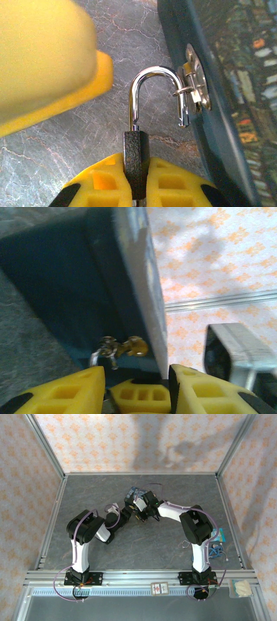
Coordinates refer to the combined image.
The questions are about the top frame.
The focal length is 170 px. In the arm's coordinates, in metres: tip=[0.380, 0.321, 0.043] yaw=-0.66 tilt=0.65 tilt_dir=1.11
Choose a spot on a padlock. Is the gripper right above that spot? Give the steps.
Padlock: pixel (136, 155)
Going straight down, the gripper lands at: (141, 165)
Gap right in the image: about 0.001 m
Gap up in the image: about 0.007 m
Image right, in the arm's axes = (cos(yaw), sin(yaw)) = (cos(-0.66), sin(-0.66)) = (0.790, -0.613)
Image up, in the arm's axes = (-sin(yaw), cos(yaw)) = (0.613, 0.790)
Move = gap right * image right + gap up * image up = 0.001 * (0.790, -0.613) + 0.007 * (0.613, 0.790) = (0.005, 0.005) m
Goal = tip + move = (0.380, 0.321) + (0.005, 0.005) = (0.385, 0.326) m
Distance to move = sqrt(0.005^2 + 0.005^2) = 0.007 m
Lined up (within 0.02 m)? 0.007 < 0.02, so yes
